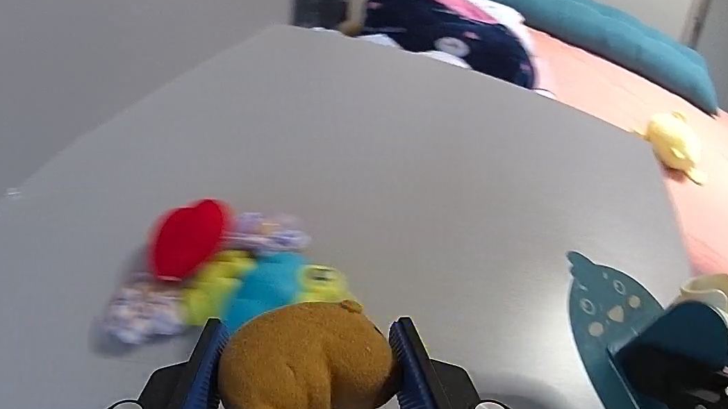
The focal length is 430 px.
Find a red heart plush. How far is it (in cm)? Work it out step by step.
Position in the image: (187, 236)
Edge pixels: (150, 266), (226, 204)
Apparent size = √((226 − 150)² + (266 − 204)²) = 98 px
Actual size ≈ 4.9 cm
Distance = focal length × actual size / apparent size = 430 × 4.9 / 98 = 21.5 cm
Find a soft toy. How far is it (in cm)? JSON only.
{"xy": [673, 139], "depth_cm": 83.5}
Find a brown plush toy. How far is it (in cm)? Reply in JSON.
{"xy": [302, 362], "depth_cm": 9.5}
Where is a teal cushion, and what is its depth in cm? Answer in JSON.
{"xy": [572, 17], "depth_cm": 144.5}
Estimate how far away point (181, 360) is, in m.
0.187
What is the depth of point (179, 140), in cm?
31.1
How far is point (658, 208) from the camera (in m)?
0.295
